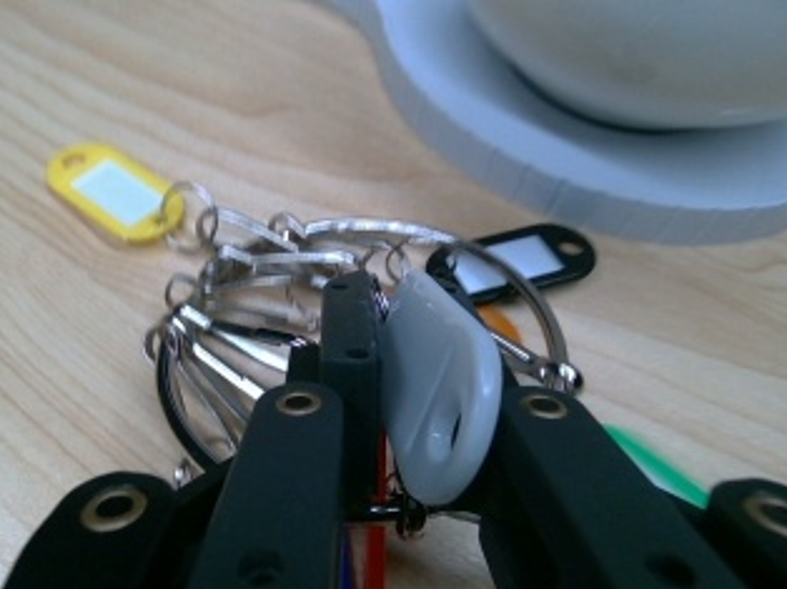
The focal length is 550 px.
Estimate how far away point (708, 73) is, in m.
0.114
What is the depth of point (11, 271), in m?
0.143
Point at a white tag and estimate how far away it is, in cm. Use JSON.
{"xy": [442, 382], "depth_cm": 8.0}
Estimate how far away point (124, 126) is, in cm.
17.3
